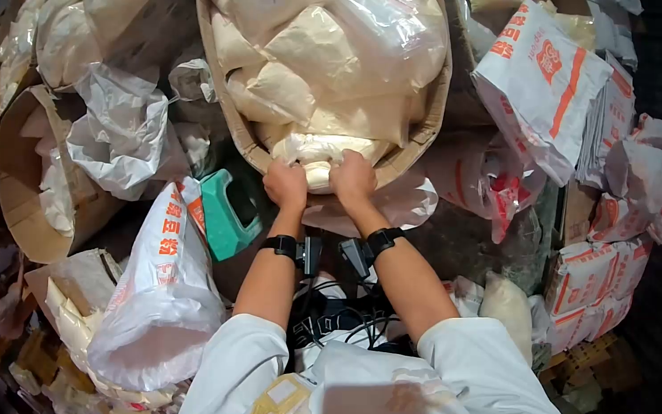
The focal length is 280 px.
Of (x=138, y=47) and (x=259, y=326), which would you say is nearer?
(x=259, y=326)

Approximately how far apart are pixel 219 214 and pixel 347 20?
2.269 feet

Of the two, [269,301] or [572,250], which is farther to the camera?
[572,250]

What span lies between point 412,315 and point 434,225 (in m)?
1.13

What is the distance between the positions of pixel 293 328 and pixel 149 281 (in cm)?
35.7

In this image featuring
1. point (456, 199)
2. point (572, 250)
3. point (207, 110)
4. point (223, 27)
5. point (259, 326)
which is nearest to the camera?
point (259, 326)

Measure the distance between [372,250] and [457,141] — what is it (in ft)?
2.85

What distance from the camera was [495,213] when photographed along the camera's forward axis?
667 millimetres

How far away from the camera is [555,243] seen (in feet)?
4.55

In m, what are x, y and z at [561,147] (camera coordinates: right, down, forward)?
(0.596, -0.169, 0.514)

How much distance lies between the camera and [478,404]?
201mm

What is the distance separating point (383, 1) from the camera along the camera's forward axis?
431 millimetres

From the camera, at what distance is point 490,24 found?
1.946 feet

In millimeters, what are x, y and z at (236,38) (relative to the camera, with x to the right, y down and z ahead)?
(-211, -370, 492)

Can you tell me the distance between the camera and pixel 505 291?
1.38 meters

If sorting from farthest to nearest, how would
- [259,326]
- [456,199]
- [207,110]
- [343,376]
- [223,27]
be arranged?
1. [456,199]
2. [207,110]
3. [223,27]
4. [259,326]
5. [343,376]

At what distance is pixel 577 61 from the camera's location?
468 mm

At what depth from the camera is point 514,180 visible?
25.36 inches

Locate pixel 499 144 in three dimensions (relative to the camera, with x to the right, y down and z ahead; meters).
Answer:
(0.507, -0.199, 0.706)

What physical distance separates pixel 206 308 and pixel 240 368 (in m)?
0.26

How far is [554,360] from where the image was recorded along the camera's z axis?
142.8 centimetres

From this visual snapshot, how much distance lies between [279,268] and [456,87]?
0.60 metres

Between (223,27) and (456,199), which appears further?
(456,199)
